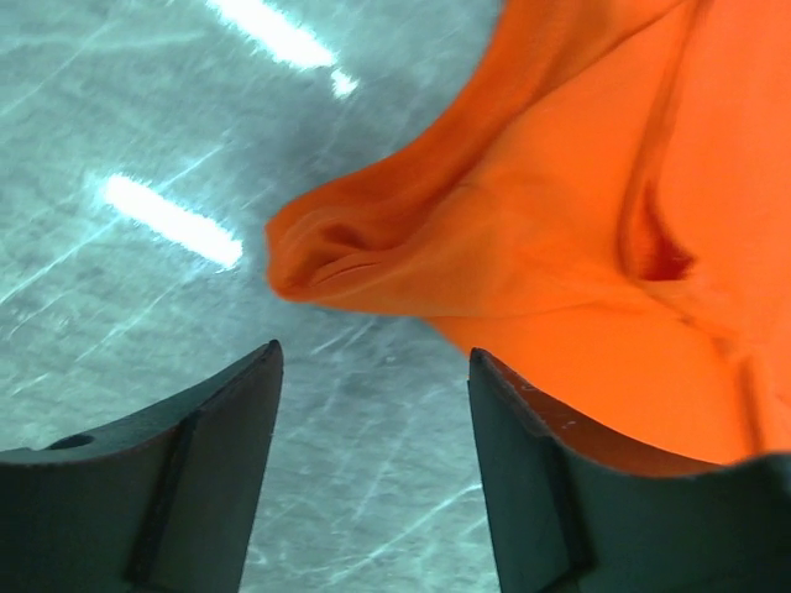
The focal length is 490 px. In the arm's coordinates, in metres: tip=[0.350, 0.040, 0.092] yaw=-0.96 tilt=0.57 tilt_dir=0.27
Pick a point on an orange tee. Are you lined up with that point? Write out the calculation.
Orange tee: pixel (583, 225)
Going straight down, the gripper lands at: (352, 299)
Error right in the image ≈ 0.109 m
Error up in the image ≈ 0.025 m
Image right, in the arm's axes = (cos(yaw), sin(yaw)) = (cos(-0.96), sin(-0.96)) = (0.574, -0.819)
Image up, in the arm's axes = (-sin(yaw), cos(yaw)) = (0.819, 0.574)
Move = error right · image right + error up · image up = 0.109 · (0.574, -0.819) + 0.025 · (0.819, 0.574) = (0.083, -0.075) m
Target = tip + move = (0.350, 0.040) + (0.083, -0.075) = (0.433, -0.035) m
Distance to move = √(0.083² + (-0.075)²) = 0.112 m
Lined up (within 0.02 m)? 0.112 ≥ 0.02, so no
